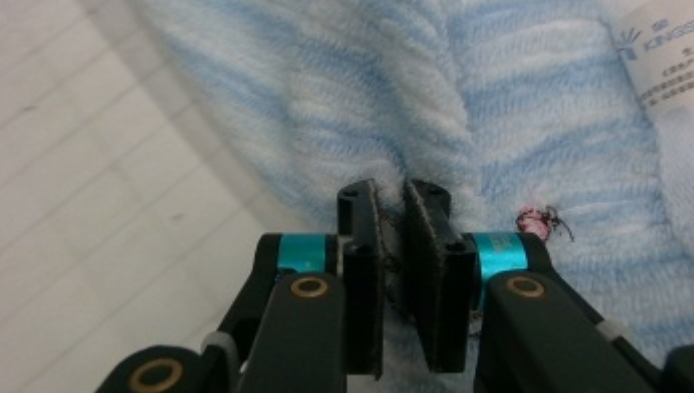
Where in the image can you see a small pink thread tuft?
(544, 225)

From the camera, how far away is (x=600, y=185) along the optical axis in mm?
102

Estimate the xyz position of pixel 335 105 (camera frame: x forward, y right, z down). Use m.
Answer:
(0.116, -0.003, -0.024)

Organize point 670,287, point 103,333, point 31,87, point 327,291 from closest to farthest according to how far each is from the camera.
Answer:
point 327,291
point 670,287
point 103,333
point 31,87

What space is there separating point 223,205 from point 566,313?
0.09 metres

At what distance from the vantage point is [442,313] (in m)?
0.08

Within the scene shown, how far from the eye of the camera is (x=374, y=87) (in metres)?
0.12

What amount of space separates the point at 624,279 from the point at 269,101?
9.8 centimetres

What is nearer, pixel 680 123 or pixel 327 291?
pixel 327 291

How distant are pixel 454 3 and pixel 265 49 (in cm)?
5.7

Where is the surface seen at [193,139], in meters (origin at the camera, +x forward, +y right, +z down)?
(0.132, -0.047, -0.017)

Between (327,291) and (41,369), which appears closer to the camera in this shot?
(327,291)

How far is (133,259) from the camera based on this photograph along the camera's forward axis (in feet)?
0.40

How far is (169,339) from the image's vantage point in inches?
4.45

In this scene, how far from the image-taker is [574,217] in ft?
0.33

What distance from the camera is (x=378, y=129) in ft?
0.37

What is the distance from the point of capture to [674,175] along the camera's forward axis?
0.318 ft

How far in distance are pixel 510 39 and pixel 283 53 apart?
0.211 feet
